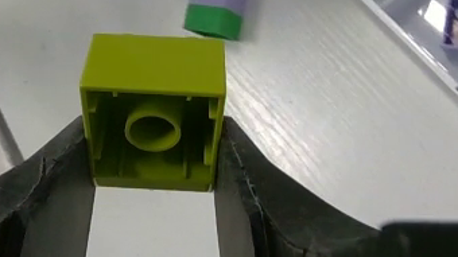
What width must the gripper clear to close on the square yellow-green brick at x=152, y=92?
[A] 6.9cm [B] 3.1cm [C] 15.1cm
Answer: B
